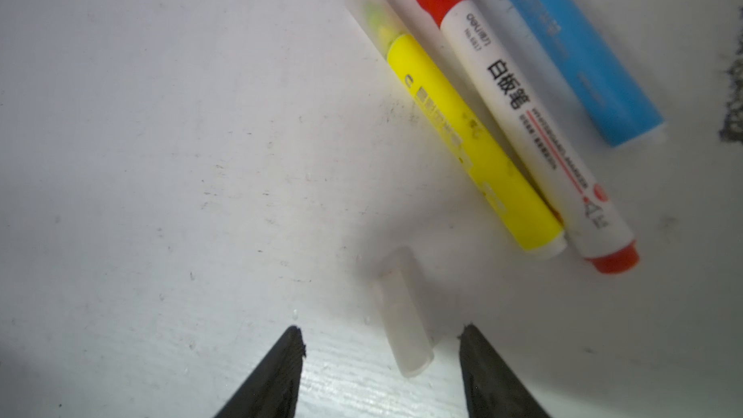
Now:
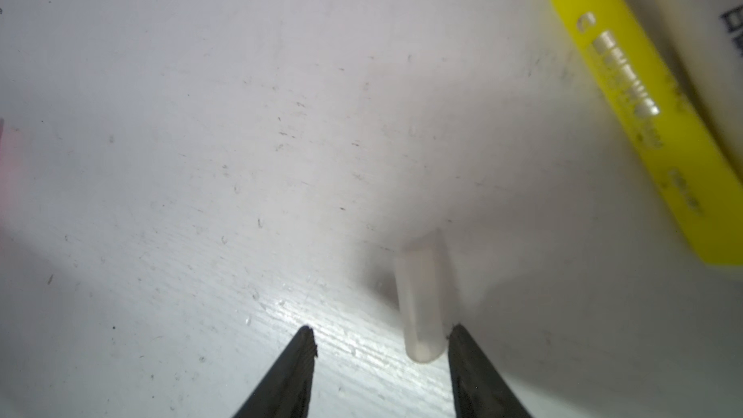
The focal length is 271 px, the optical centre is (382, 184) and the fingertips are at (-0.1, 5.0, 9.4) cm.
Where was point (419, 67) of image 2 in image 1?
[308, 125]
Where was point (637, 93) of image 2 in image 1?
[449, 128]
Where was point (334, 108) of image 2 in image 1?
[246, 166]
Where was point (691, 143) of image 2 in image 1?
[488, 160]
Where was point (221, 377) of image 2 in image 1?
out of view
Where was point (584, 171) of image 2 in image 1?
[435, 191]
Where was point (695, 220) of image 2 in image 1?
[508, 216]
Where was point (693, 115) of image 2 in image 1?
[489, 139]
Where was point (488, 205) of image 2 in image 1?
[372, 229]
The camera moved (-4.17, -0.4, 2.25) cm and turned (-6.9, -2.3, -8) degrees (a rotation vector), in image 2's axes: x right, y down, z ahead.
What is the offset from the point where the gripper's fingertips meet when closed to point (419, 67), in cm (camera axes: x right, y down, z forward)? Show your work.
Same point in image 1: (308, 125)
Lens distortion: small
Corrected for the turn = (308, 125) rotated by (6.9, 2.3, 8) degrees = (329, 81)
Shift in x = 329 - 419 = -90 px
Pixels from centre = 329 - 382 = -53 px
Depth = (focal length * move right - pixels from centre * move ahead) / shift = (271 * (-4.17) - (-53) * 2.25) / (-90) = (-1130.07 - (-119.25)) / (-90) = -1010.82 / (-90) = 11.2 cm
Right of the camera ≈ 1.5 cm
Down from the camera ≈ -4.5 cm
From the fingertips = (right, down, depth) - fingertips = (1.5, -4.5, 11.2) - (-0.1, 5.0, 9.4) = (1.6, -9.5, 1.8) cm
Between the fingers? no
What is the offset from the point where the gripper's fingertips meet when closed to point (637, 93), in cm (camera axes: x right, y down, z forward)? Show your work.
Same point in image 1: (449, 128)
Lens distortion: small
Corrected for the turn = (449, 128) rotated by (6.9, 2.3, 8) degrees = (473, 103)
Shift in x = 473 - 637 = -164 px
Pixels from centre = 473 - 382 = 91 px
Depth = (focal length * move right - pixels from centre * move ahead) / shift = (271 * (-4.17) - 91 * 2.25) / (-164) = (-1130.07 - 204.75) / (-164) = -1334.82 / (-164) = 8.1 cm
Right of the camera = (x - centre x) * depth / focal length = (637 - 382) * 8.1 / 271 = 7.6 cm
Down from the camera = (y - centre y) * depth / focal length = (93 - 184) * 8.1 / 271 = -2.7 cm
From the fingertips = (right, down, depth) - fingertips = (7.6, -2.7, 8.1) - (-0.1, 5.0, 9.4) = (7.7, -7.7, -1.3) cm
Between the fingers? no
